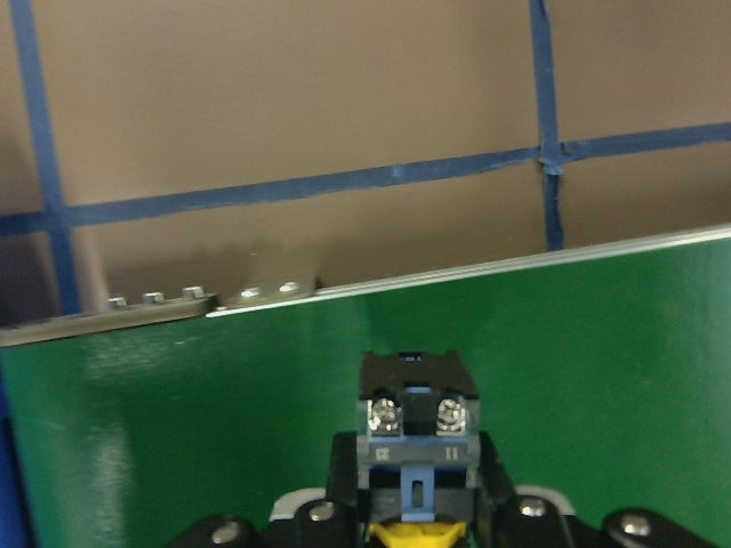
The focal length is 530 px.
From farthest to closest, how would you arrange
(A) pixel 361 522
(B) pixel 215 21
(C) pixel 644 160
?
1. (C) pixel 644 160
2. (B) pixel 215 21
3. (A) pixel 361 522

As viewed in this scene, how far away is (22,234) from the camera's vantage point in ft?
0.835

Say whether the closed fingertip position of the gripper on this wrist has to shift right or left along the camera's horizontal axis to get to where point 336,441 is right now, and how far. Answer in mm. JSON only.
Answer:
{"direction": "left", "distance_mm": 21}

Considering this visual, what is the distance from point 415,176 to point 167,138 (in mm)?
122

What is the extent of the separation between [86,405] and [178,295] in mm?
79

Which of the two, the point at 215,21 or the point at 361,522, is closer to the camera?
the point at 361,522

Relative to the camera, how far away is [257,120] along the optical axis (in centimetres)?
25.8

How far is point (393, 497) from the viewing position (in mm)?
118

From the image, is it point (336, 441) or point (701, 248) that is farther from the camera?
point (701, 248)

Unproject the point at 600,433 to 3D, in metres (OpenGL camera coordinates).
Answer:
(0.092, -0.063, -0.211)

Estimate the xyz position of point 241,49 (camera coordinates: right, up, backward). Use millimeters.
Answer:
(-61, 109, -255)

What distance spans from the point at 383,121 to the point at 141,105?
0.383ft

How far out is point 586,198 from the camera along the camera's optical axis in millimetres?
273

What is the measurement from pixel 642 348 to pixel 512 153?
4.49 inches

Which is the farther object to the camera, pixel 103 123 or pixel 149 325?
pixel 103 123

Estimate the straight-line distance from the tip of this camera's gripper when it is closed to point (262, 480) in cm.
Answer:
7.0

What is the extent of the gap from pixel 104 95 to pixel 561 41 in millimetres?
225

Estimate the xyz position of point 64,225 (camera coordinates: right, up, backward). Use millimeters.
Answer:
(-147, 25, -256)

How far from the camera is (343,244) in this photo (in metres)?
0.266

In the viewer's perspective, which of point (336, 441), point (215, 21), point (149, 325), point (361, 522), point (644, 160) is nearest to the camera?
point (361, 522)

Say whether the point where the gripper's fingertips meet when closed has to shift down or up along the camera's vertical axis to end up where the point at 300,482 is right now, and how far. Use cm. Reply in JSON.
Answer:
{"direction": "down", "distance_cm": 2.2}

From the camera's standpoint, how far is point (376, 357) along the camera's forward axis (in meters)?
0.147

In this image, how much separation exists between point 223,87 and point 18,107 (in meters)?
0.096

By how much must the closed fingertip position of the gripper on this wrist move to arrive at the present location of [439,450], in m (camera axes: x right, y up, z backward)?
(0.004, 0.017, 0.038)

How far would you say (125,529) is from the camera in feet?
0.653

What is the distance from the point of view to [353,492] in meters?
0.117

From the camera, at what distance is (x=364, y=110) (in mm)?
261
